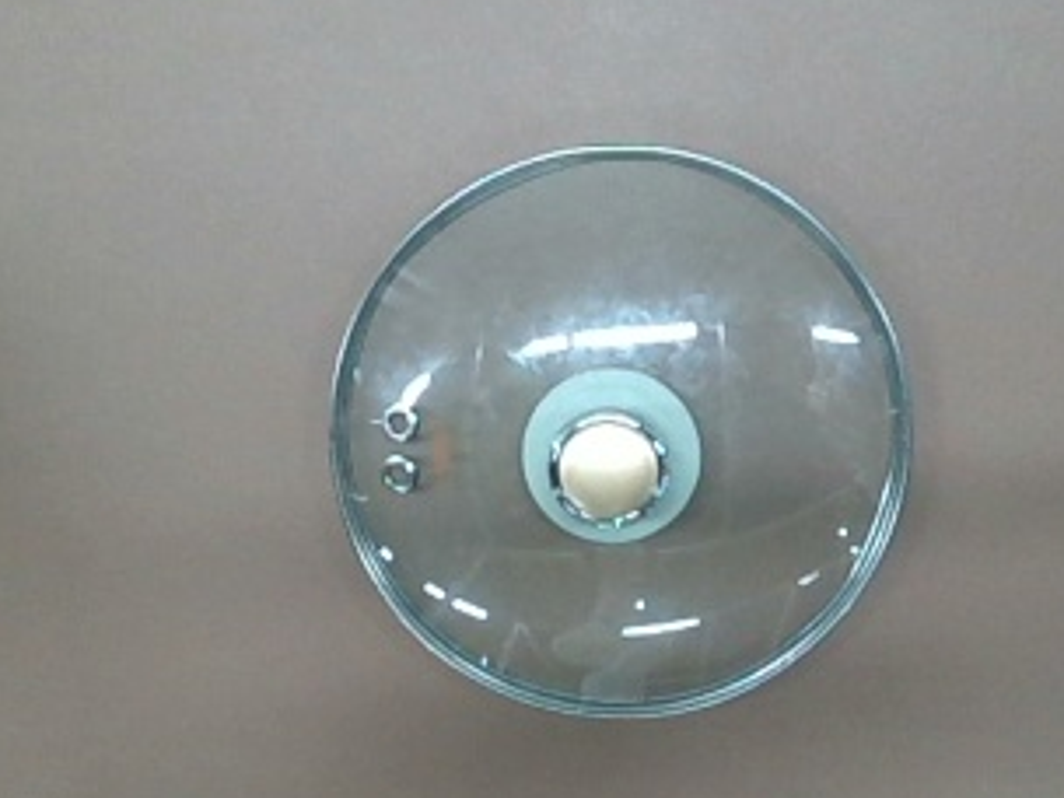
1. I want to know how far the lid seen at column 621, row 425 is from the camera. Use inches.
20.7 in
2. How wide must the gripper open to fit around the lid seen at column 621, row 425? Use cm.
23.7 cm
